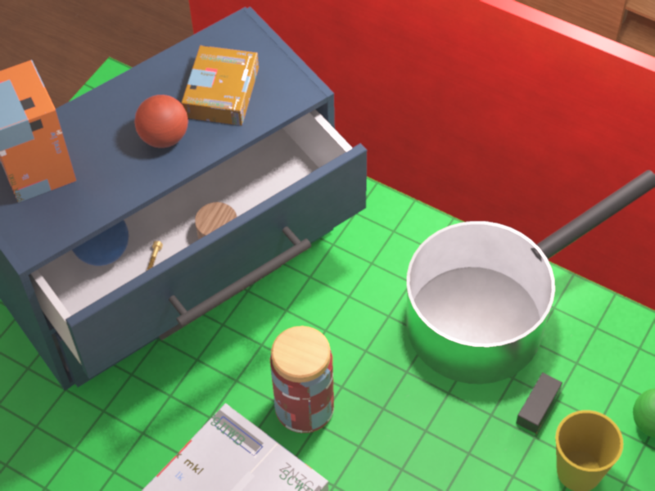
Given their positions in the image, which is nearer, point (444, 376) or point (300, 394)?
point (300, 394)

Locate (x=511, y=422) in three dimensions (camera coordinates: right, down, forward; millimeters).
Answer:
(213, 205, 1535)

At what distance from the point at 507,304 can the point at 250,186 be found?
13.62 inches

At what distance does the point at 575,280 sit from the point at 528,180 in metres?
0.293

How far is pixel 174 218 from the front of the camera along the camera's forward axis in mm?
1539

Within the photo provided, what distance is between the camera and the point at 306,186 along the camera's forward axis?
4.683 feet

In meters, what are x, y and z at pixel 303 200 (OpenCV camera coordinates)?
(-0.026, -0.049, 1.443)

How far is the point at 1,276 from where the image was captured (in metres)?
1.501

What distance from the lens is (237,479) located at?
1.438 meters

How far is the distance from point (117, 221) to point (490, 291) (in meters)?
0.488

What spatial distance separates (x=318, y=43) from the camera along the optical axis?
6.310 ft

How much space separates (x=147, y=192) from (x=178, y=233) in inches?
4.92

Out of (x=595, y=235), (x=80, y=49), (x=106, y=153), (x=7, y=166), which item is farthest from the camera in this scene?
(x=80, y=49)

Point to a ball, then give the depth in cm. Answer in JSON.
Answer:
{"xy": [160, 121], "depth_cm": 140.0}

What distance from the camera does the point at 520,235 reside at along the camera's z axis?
5.136 feet

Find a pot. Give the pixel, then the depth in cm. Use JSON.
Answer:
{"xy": [491, 291], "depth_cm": 163.0}

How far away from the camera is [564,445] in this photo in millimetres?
1488

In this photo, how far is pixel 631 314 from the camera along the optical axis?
1613 millimetres

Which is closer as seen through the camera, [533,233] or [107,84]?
[107,84]
